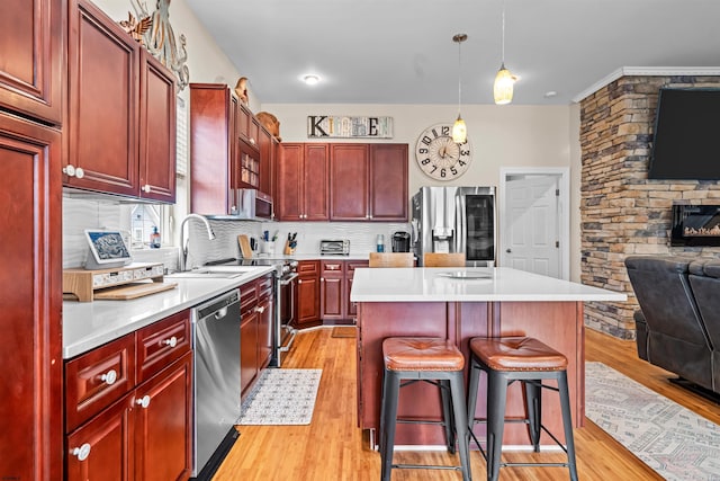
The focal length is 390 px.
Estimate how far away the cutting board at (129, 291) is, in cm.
167.6
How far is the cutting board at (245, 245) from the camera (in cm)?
420.7
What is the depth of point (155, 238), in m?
2.521
